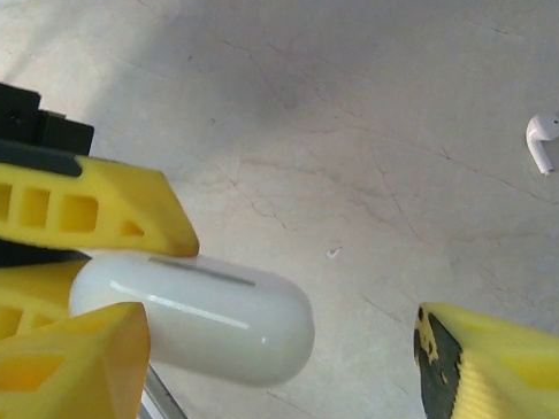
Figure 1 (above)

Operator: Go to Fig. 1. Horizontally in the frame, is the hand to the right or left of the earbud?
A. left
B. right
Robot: A. left
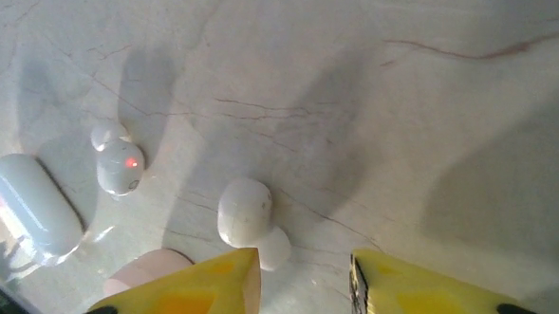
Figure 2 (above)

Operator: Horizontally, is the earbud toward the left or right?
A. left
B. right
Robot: A. left
